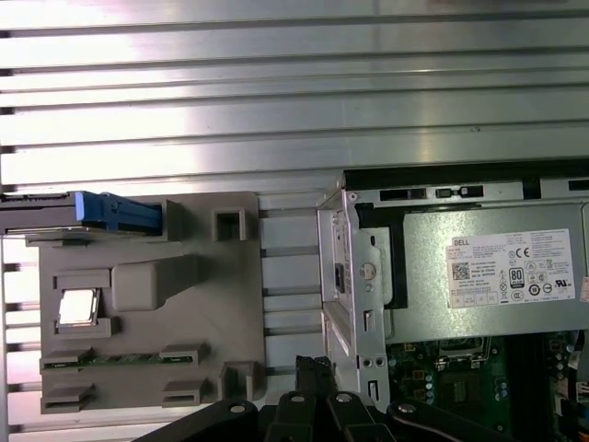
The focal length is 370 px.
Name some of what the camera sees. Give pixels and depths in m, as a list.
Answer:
- disk (115, 212): 0.239 m
- fixture (185, 305): 0.359 m

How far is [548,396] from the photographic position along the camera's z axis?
0.349 metres

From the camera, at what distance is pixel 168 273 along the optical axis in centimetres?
26.4

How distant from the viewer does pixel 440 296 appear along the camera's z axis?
0.214 meters

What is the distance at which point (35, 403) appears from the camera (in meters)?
0.356

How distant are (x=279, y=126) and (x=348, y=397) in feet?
1.000

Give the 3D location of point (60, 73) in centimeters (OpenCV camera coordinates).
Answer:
(-24.1, -15.6, 37.0)

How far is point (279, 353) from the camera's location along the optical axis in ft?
1.197

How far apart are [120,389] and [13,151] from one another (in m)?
0.265

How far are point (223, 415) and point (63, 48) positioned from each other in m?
0.419

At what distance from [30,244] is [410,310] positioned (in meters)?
0.322

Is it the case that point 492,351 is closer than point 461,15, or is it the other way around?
point 492,351

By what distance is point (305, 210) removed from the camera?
37.2 cm

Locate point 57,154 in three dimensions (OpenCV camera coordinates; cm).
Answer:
(-24.1, -7.2, 36.6)

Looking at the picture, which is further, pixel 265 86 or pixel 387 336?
pixel 265 86

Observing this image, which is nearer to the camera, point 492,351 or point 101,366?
point 101,366

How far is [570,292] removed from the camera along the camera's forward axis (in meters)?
0.217

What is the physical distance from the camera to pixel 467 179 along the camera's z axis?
20.7cm
